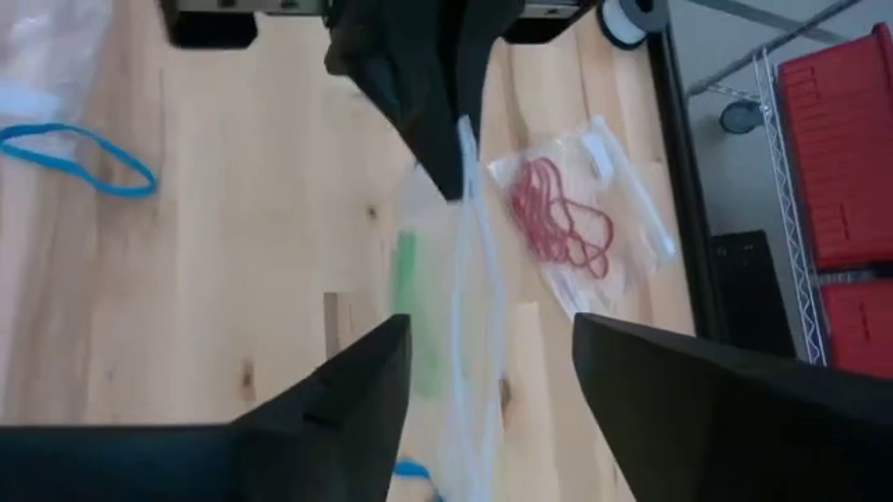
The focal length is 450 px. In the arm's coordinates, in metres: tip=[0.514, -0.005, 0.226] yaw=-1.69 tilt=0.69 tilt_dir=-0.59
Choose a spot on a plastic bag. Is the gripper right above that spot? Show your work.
Plastic bag: pixel (590, 227)
Going straight down, the gripper lands at: (349, 354)
Error right in the picture ≈ 0.214 m
Error up in the picture ≈ 0.117 m
Picture right, in the arm's axes = (cos(yaw), sin(yaw)) = (cos(-1.69), sin(-1.69)) = (-0.119, -0.993)
Picture up, in the arm's axes = (-sin(yaw), cos(yaw)) = (0.993, -0.119)
Move = error right · picture right + error up · picture up = 0.214 · (-0.119, -0.993) + 0.117 · (0.993, -0.119) = (0.091, -0.226) m
Goal = tip + move = (0.514, -0.005) + (0.091, -0.226) = (0.605, -0.231) m
Length of the move = √(0.091² + (-0.226)²) = 0.244 m
Lined up (within 0.02 m)? 0.244 ≥ 0.02, so no
